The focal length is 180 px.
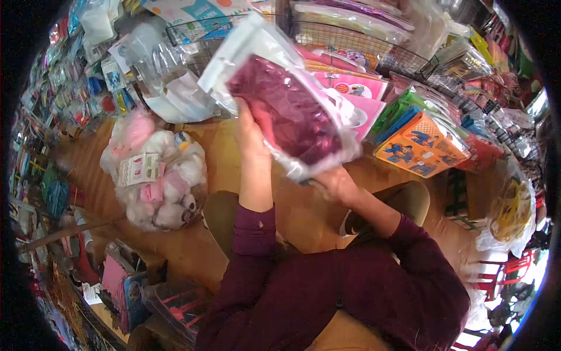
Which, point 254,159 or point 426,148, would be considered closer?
point 254,159

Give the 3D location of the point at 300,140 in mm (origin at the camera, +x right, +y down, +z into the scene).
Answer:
(27, -59, 275)

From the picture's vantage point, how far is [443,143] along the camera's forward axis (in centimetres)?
39.0

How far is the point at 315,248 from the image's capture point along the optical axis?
31.64 inches

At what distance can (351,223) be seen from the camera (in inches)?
27.39

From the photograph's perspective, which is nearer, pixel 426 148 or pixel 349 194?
pixel 349 194

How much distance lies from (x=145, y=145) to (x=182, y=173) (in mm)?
285

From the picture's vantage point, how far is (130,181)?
1.746ft

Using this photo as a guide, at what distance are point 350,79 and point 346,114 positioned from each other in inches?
8.37

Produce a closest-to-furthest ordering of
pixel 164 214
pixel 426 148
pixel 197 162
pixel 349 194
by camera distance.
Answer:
pixel 349 194 < pixel 426 148 < pixel 164 214 < pixel 197 162

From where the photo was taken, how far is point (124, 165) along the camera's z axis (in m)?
0.54

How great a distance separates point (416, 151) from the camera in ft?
1.60

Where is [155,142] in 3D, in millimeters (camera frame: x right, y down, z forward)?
(-625, -176, 708)

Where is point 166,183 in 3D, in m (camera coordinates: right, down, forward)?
(-0.482, 0.022, 0.630)

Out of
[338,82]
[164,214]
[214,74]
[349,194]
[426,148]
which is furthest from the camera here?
[164,214]

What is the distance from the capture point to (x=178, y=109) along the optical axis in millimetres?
641

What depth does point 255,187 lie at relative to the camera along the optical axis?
0.998 feet

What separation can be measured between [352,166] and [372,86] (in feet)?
1.67

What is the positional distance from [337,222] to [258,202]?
1.841 feet

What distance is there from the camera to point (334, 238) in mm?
778

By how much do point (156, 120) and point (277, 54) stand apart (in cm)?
92.0

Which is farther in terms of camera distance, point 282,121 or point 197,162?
point 197,162

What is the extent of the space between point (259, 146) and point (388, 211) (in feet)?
0.90
